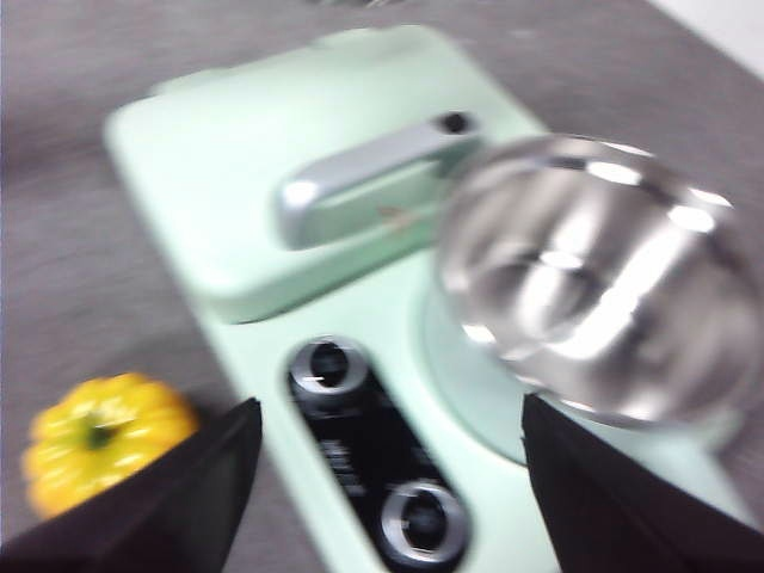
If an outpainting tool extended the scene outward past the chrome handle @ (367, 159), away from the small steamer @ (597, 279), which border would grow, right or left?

left

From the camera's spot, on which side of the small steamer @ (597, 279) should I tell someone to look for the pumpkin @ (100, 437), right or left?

left

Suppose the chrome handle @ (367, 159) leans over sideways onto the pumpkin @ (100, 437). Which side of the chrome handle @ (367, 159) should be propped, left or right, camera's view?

left

